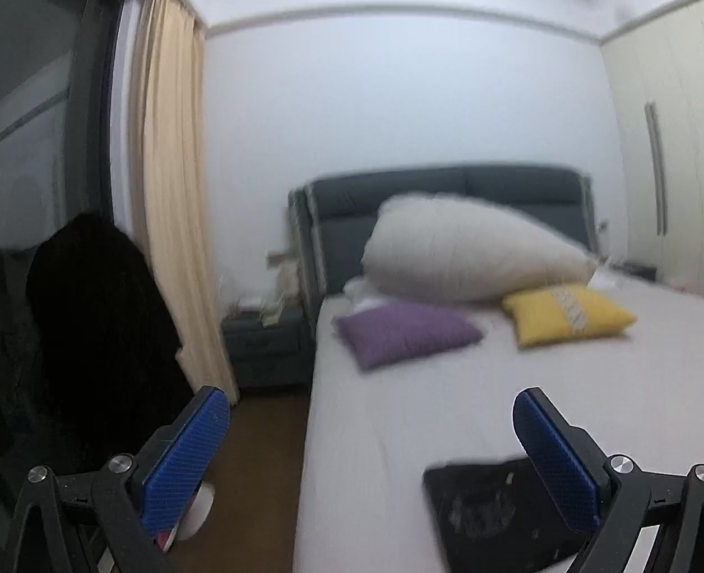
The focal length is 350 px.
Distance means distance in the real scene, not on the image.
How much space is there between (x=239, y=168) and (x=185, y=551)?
207.8 cm

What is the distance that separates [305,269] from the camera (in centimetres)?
204.4

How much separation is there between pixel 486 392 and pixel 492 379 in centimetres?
7.3

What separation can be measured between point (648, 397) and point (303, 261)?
1.834 meters

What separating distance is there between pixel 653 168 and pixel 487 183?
1533mm

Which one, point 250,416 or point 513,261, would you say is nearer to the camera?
point 513,261

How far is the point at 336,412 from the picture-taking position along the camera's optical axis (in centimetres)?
82.0

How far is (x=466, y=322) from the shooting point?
105.7 cm

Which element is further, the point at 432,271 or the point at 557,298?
the point at 432,271

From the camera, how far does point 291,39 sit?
1.921 metres

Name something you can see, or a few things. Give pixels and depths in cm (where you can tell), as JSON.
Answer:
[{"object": "chair", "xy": [96, 333]}, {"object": "large white pillow", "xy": [471, 266], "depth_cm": 135.3}, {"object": "yellow cushion", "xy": [566, 313], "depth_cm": 97.9}, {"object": "purple cushion", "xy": [407, 333], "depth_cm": 104.6}, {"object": "black pants", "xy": [499, 524], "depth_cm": 37.8}, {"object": "white bed", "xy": [634, 389], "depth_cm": 60.8}]

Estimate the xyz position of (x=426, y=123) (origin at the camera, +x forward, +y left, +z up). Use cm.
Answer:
(204.0, -47.2, 106.7)

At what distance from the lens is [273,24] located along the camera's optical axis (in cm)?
188.6

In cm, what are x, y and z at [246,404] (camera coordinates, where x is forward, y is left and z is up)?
(193.6, 64.5, -71.1)

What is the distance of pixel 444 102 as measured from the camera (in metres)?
2.018

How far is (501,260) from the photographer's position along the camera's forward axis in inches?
51.55

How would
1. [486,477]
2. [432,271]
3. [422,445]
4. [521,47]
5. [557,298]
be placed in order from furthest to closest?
[521,47] → [432,271] → [557,298] → [422,445] → [486,477]

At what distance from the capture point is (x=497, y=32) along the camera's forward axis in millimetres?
1917
